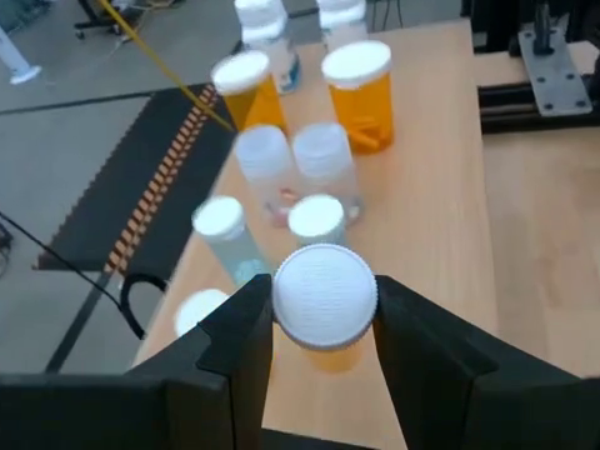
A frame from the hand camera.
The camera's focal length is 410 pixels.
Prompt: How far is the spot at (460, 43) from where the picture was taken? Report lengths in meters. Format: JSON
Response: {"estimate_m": 0.364}

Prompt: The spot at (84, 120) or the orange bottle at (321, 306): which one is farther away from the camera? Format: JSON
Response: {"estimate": "spot at (84, 120)"}

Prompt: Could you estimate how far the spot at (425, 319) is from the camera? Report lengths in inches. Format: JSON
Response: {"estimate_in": 3.1}

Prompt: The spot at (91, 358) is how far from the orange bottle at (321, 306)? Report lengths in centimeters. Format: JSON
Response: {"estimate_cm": 159.9}

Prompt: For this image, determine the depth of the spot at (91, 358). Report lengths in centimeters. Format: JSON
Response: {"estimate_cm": 142.5}

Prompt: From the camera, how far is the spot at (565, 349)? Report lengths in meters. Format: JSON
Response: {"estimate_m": 0.316}

